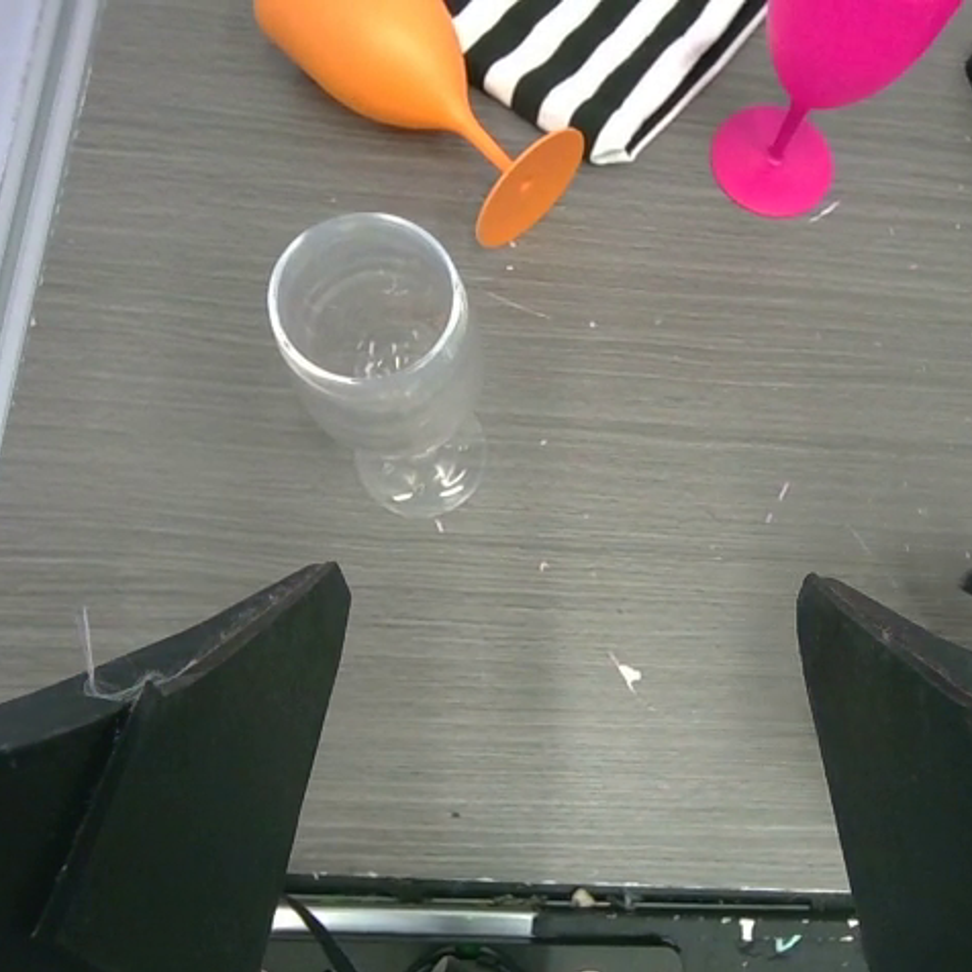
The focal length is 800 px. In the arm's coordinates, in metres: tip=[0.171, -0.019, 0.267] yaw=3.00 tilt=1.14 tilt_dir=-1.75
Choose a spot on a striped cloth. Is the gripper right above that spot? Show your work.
Striped cloth: pixel (611, 70)
Spot straight below the gripper: (529, 655)
Offset right in the picture ≈ 0.038 m
Offset up in the picture ≈ 0.333 m
Picture right, in the arm's axes = (cos(yaw), sin(yaw)) = (cos(3.00), sin(3.00)) = (-0.990, 0.141)
Picture up, in the arm's axes = (-sin(yaw), cos(yaw)) = (-0.141, -0.990)
Move = offset right × picture right + offset up × picture up = 0.038 × (-0.990, 0.141) + 0.333 × (-0.141, -0.990) = (-0.085, -0.324) m
Goal = tip + move = (0.171, -0.019) + (-0.085, -0.324) = (0.086, -0.343) m
Length of the move = √((-0.085)² + (-0.324)²) = 0.335 m
Lined up (within 0.02 m)? 0.335 ≥ 0.02, so no
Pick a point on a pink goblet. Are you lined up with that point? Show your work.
Pink goblet: pixel (838, 50)
Spot straight below the gripper: (529, 655)
Offset right in the picture ≈ 0.123 m
Offset up in the picture ≈ 0.251 m
Picture right, in the arm's axes = (cos(yaw), sin(yaw)) = (cos(3.00), sin(3.00)) = (-0.990, 0.141)
Picture up, in the arm's axes = (-sin(yaw), cos(yaw)) = (-0.141, -0.990)
Move = offset right × picture right + offset up × picture up = 0.123 × (-0.990, 0.141) + 0.251 × (-0.141, -0.990) = (-0.157, -0.231) m
Goal = tip + move = (0.171, -0.019) + (-0.157, -0.231) = (0.014, -0.250) m
Length of the move = √((-0.157)² + (-0.231)²) = 0.279 m
Lined up (within 0.02 m)? 0.279 ≥ 0.02, so no
